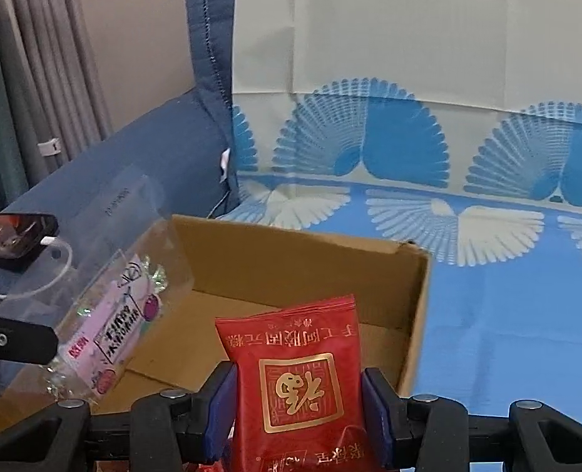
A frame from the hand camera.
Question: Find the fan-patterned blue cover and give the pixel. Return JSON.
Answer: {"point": [556, 379]}

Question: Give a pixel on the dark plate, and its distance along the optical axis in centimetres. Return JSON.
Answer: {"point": null, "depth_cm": null}

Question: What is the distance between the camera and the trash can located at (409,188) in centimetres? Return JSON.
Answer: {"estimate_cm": null}

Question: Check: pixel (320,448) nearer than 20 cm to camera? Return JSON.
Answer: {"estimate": true}

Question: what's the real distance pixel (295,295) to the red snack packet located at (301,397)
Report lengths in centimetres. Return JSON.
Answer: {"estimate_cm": 35.4}

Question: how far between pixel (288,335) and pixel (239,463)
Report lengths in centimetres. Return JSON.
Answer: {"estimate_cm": 3.9}

